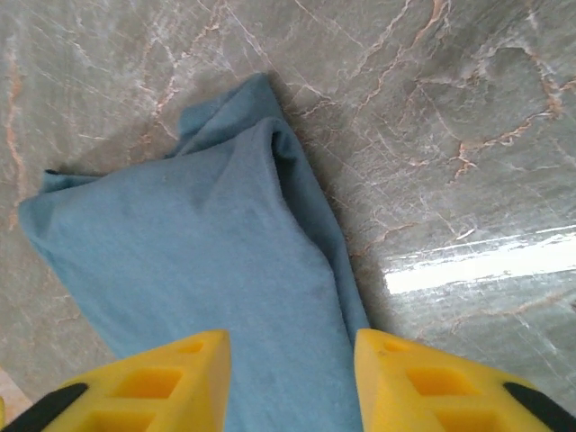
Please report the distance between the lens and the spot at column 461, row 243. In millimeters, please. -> 144 mm.
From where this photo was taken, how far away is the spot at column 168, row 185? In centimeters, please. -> 15.4 cm.
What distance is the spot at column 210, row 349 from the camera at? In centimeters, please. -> 7.7 cm.
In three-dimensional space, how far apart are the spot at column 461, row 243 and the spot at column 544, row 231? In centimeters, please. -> 2.9 cm.
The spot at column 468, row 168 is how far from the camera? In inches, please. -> 5.1 in.
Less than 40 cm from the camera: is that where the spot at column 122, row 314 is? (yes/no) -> Yes.
